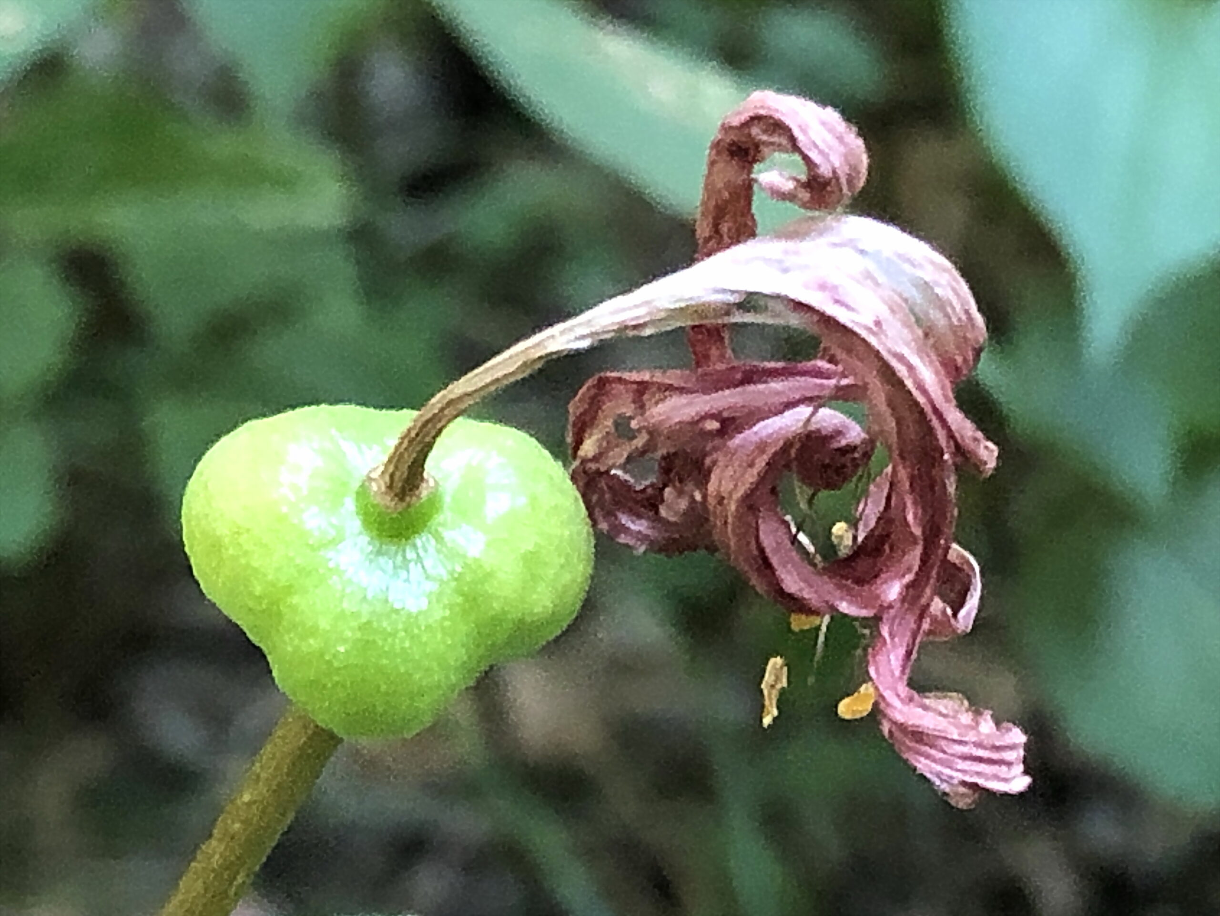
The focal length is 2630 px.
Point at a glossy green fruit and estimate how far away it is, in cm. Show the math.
Position in the image: (380, 567)
Opposite edges: (186, 538), (584, 581)
Size in the image = sqrt((584 - 186)^2 + (581 - 538)^2) = 400 px
True size: about 1.2 cm
Distance = focal length * true size / size in the image = 2630 * 1.2 / 400 = 7.9 cm
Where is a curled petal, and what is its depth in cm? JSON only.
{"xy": [677, 441], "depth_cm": 8.2}
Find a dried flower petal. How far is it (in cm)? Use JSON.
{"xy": [736, 181], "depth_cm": 8.0}
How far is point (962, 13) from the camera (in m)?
0.12
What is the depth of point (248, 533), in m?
0.08
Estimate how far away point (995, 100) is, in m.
0.12
